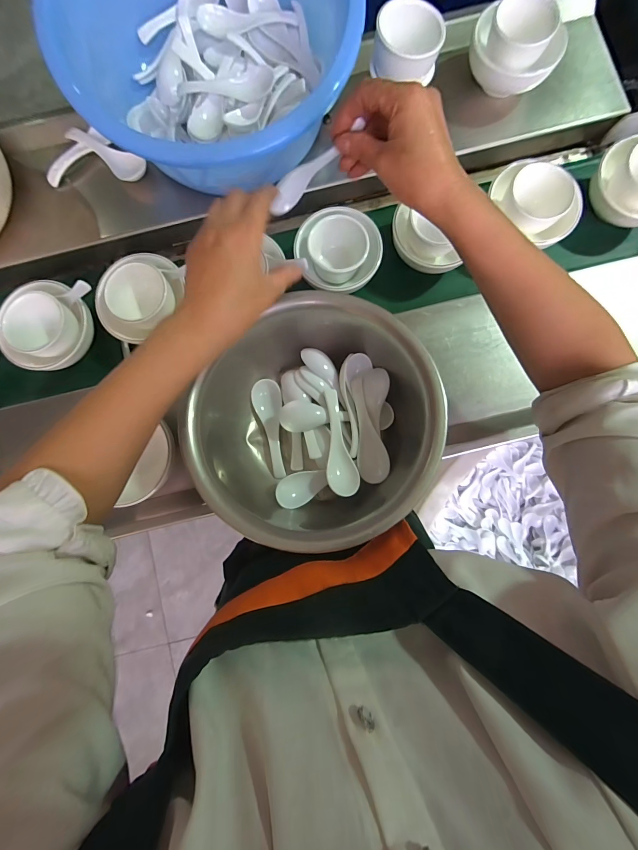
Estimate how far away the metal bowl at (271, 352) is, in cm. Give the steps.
Opposite edges: (178, 422), (448, 422)
Physical size ≈ 29.2 cm
Size in pixels = 448 − 178 = 270 px
Focal length ≈ 330 px
Depth = focal length × physical size ÷ size in pixels = 330 × 29.2 ÷ 270 = 35.7 cm
